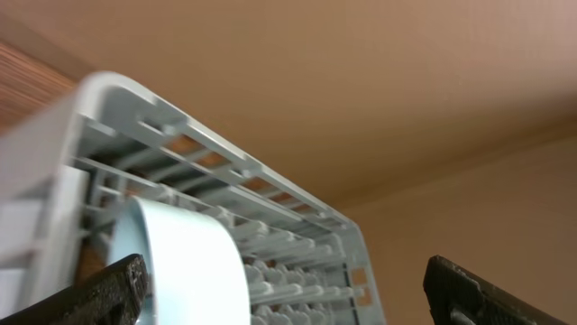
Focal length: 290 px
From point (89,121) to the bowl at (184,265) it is 9.4 cm.
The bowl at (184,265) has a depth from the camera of 12.6 cm.
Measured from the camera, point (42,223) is 11.7 cm away.
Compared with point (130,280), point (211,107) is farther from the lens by 24.2 cm.
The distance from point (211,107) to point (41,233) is 23.1 cm.
